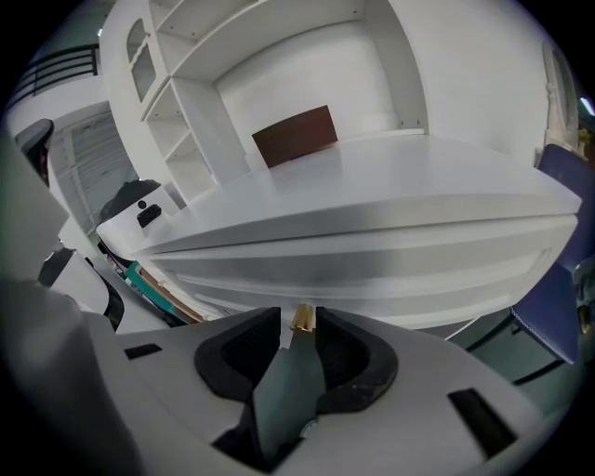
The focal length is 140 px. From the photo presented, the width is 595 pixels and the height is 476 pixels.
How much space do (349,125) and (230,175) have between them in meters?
0.512

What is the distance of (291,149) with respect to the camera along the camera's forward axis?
12.43 inches

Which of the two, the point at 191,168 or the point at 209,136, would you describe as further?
the point at 191,168

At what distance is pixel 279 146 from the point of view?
0.309m

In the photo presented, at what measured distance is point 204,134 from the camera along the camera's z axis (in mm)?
390

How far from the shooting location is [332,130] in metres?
0.294

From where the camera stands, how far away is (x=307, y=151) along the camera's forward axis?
32.1cm

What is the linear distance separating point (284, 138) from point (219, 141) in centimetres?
35.8

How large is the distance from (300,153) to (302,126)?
2.61 inches

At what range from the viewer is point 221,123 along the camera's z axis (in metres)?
0.456

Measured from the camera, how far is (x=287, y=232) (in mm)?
89

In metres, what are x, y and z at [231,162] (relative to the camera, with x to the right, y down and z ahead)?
(-0.286, -0.329, 0.524)

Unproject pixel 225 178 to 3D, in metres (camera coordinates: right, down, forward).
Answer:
(-0.294, -0.241, 0.500)

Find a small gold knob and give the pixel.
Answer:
(303, 317)

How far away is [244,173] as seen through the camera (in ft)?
1.974

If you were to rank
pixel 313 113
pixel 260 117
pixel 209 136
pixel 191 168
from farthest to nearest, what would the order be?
pixel 191 168, pixel 260 117, pixel 209 136, pixel 313 113

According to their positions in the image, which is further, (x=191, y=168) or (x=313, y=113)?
(x=191, y=168)

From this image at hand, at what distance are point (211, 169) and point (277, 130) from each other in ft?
1.030
